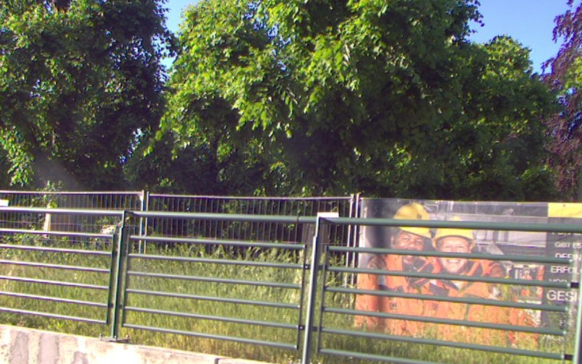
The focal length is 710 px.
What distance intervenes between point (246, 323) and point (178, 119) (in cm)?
788

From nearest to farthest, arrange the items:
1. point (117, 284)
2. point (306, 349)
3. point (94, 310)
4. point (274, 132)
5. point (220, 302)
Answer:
point (306, 349), point (220, 302), point (117, 284), point (94, 310), point (274, 132)

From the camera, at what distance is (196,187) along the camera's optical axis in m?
23.2

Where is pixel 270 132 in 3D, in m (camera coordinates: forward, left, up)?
(14.19, 0.43, 0.90)

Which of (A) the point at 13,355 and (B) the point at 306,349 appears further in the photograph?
(A) the point at 13,355

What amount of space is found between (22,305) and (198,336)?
3548mm

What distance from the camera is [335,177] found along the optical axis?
1460 cm

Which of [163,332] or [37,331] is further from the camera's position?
[37,331]

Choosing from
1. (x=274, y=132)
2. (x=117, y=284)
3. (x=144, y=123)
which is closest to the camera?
(x=117, y=284)

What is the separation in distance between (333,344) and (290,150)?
7.66m

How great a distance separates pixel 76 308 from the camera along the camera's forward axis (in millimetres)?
7650

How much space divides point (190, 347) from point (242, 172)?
15.8m

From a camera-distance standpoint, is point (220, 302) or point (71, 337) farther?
point (71, 337)

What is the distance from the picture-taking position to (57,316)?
795 centimetres

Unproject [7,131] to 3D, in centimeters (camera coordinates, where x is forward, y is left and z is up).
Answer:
(1472, 594, 103)

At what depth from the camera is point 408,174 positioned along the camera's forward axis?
1911 cm

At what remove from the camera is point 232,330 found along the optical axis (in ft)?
22.7

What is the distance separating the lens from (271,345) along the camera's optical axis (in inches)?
232

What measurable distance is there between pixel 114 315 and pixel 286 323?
171cm

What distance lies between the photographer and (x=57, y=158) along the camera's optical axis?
17.0 meters

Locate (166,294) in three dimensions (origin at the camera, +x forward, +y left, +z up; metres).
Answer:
(7.19, 1.28, -1.11)

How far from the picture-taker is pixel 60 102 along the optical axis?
1746cm

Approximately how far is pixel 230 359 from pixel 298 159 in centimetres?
923
